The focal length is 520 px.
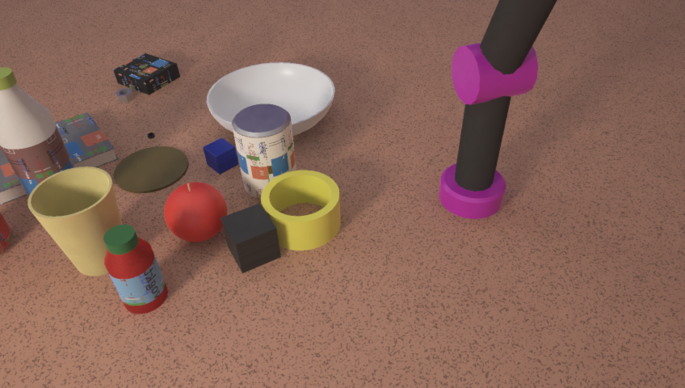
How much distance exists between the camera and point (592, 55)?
3.255 feet

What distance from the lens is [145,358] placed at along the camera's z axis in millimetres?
528

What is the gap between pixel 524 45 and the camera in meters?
0.51

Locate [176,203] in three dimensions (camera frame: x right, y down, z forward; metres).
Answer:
(-0.193, 0.011, 0.609)

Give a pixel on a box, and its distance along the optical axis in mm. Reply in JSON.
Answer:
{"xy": [147, 73], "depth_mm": 922}

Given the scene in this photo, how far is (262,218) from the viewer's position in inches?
23.88

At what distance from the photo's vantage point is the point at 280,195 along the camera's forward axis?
26.47 inches

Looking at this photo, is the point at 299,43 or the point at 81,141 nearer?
the point at 81,141

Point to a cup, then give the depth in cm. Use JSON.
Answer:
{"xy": [82, 225], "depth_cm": 55.0}

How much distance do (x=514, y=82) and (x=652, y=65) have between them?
572 mm

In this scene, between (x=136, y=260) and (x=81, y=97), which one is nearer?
(x=136, y=260)

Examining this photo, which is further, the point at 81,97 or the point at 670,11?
the point at 670,11

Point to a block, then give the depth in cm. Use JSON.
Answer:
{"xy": [220, 155], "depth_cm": 73.3}

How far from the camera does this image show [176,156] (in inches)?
30.62

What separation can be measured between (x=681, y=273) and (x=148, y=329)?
0.59m

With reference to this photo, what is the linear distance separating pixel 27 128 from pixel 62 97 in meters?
0.37

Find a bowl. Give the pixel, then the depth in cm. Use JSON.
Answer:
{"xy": [275, 89], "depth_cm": 89.5}

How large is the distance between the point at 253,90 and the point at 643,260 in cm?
62.7

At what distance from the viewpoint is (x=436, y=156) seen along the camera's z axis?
2.520 ft

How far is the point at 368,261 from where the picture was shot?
2.028 ft

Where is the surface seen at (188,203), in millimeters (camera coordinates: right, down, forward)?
(-178, 11, 606)
